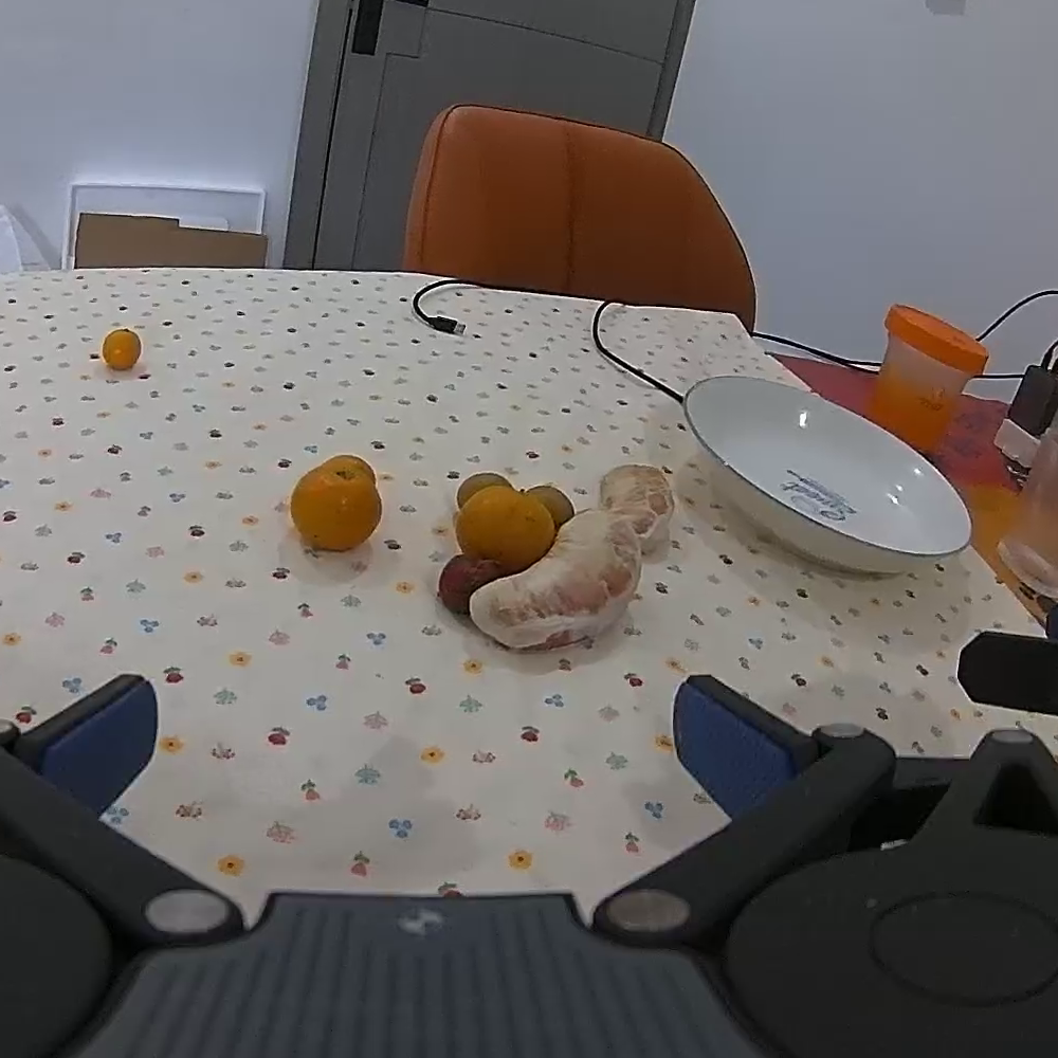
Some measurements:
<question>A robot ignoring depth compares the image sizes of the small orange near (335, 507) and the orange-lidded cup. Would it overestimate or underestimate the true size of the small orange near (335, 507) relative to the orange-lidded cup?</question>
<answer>overestimate</answer>
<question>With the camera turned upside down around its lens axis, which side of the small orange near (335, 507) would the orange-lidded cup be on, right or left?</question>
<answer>left</answer>
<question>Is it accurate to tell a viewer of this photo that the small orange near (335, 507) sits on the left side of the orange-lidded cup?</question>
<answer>yes</answer>
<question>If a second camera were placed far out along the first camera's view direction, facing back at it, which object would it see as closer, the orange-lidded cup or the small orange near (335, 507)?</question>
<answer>the orange-lidded cup</answer>
